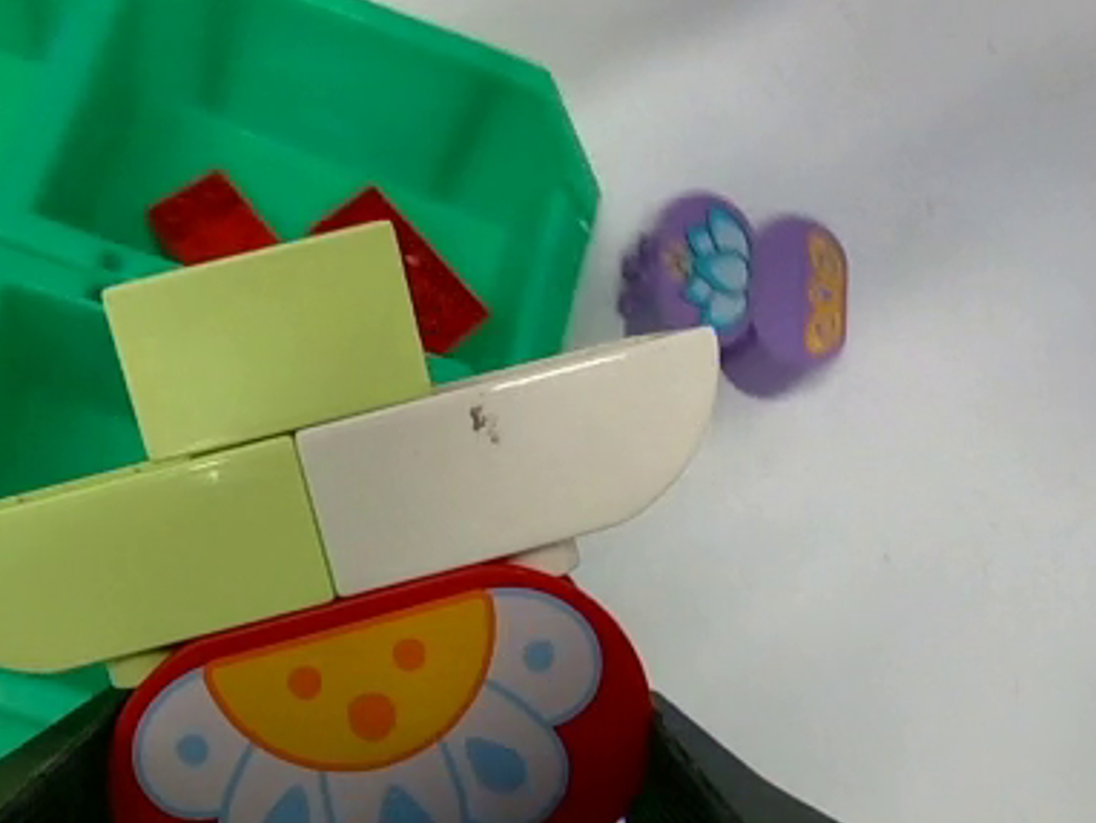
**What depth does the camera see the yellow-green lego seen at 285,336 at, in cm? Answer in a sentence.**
The depth of the yellow-green lego seen at 285,336 is 12 centimetres.

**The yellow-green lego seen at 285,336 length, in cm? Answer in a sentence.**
At its longest, the yellow-green lego seen at 285,336 measures roughly 3 centimetres.

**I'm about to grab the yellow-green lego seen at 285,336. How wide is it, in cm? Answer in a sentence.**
Measured across, the yellow-green lego seen at 285,336 comes to 2 centimetres.

